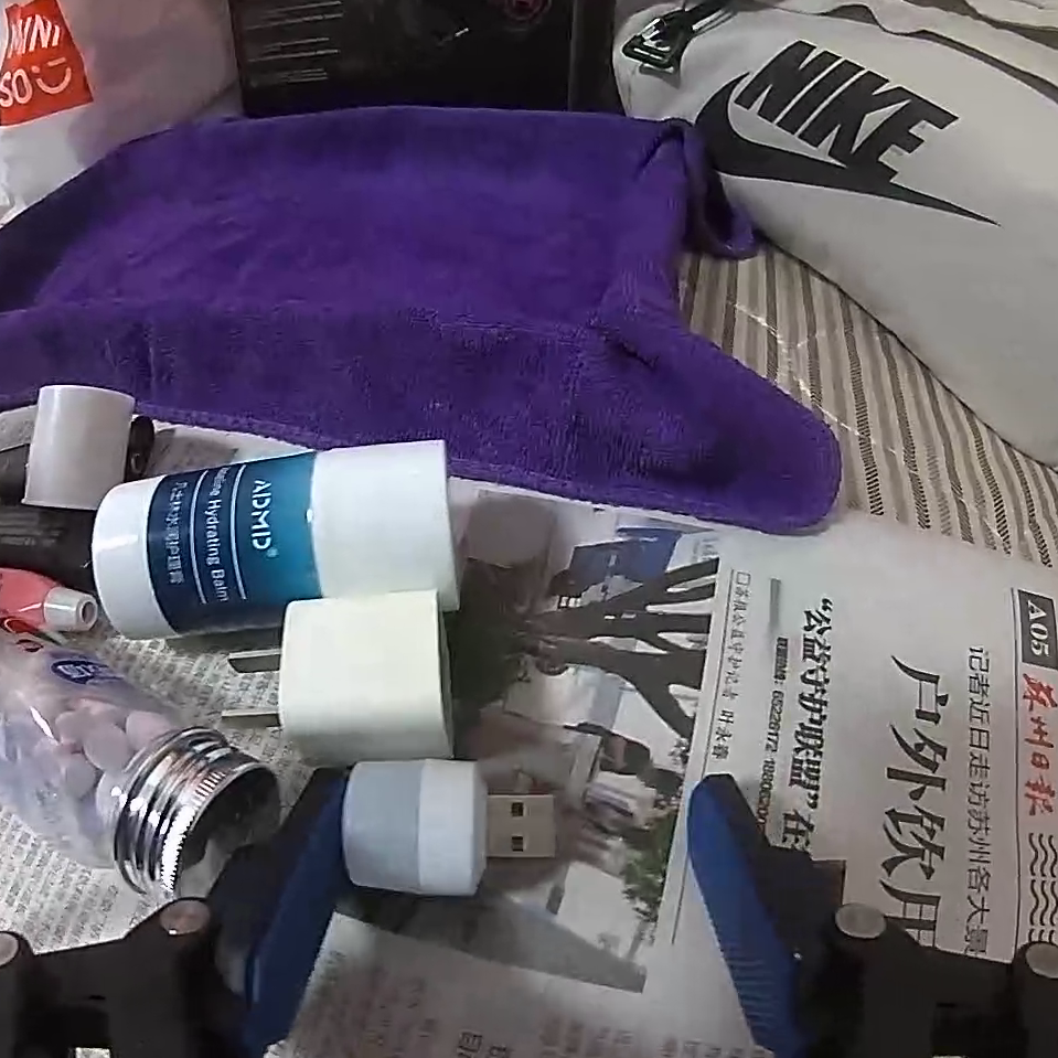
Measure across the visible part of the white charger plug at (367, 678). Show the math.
True size: about 2.9 cm
Endpoints: (280, 684), (450, 674)
Size in pixels = sqrt((450 - 280)^2 + (684 - 674)^2) = 170 px
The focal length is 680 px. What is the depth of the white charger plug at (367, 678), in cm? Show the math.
Distance from the camera = focal length * true size / size in pixels = 680 * 2.9 / 170 = 11.6 cm
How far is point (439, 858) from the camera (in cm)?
10.1
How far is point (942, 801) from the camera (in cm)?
12.1
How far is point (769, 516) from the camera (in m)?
0.15
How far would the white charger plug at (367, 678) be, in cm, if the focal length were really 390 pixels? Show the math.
Distance from the camera = focal length * true size / size in pixels = 390 * 2.9 / 170 = 6.7 cm
